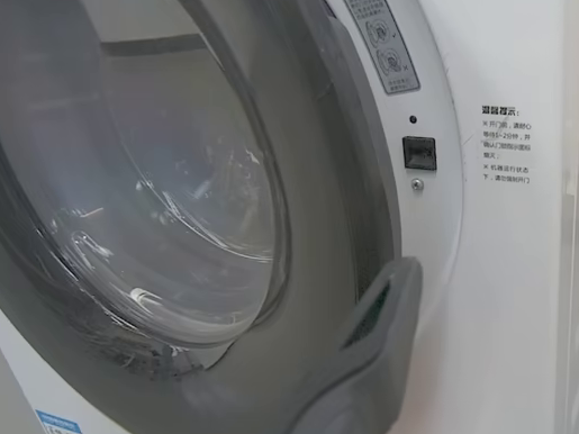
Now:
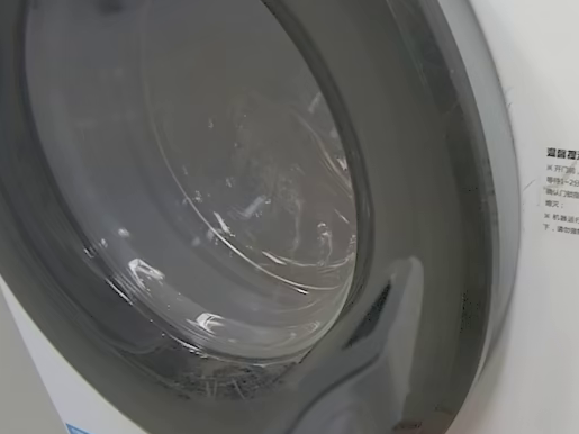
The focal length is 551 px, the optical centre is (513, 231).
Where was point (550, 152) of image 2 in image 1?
[484, 109]
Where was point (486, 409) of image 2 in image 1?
[443, 351]
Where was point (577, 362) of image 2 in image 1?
[520, 299]
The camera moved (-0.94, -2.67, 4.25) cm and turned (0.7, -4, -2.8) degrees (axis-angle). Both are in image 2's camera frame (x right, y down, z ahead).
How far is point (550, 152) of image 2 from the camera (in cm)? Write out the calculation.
Same point in image 1: (484, 109)
Lens distortion: small
With the camera's turn undone = (484, 109) rotated by (-0.7, 4, 2.8) degrees = (528, 116)
Parallax in y = 116 − 152 = -36 px
Pixels from centre = 116 − 231 = -115 px
Depth = (focal length × move down − pixels from centre × move ahead) ÷ parallax = (551 × (-2.67) − (-115) × 4.25) ÷ (-36) = (-1471.17 − (-488.75)) ÷ (-36) = -982.42 ÷ (-36) = 27.3 cm
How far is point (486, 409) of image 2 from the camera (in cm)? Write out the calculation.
Same point in image 1: (443, 351)
Lens distortion: small
With the camera's turn undone = (443, 351) rotated by (-0.7, 4, 2.8) degrees = (476, 355)
Parallax in y = 355 − 409 = -54 px
Pixels from centre = 355 − 231 = 124 px
Depth = (focal length × move down − pixels from centre × move ahead) ÷ parallax = (551 × (-2.67) − 124 × 4.25) ÷ (-54) = (-1471.17 − 527) ÷ (-54) = -1998.17 ÷ (-54) = 37.0 cm
